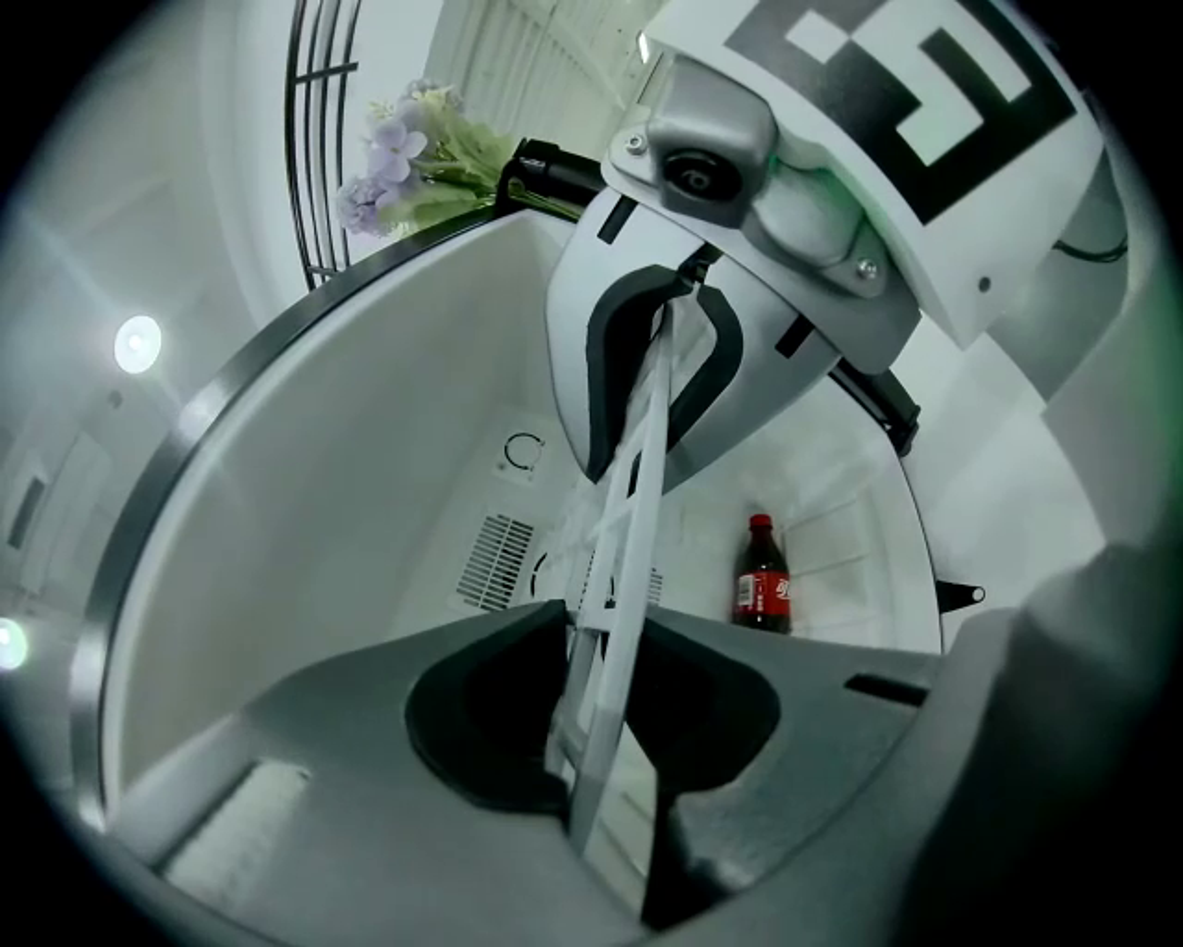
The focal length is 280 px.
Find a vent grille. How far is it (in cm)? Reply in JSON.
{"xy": [487, 583], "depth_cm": 23.3}
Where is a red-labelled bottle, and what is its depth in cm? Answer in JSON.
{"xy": [762, 578], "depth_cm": 27.1}
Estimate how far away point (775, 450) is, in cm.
28.6
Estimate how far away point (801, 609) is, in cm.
25.3
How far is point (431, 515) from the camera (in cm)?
22.0
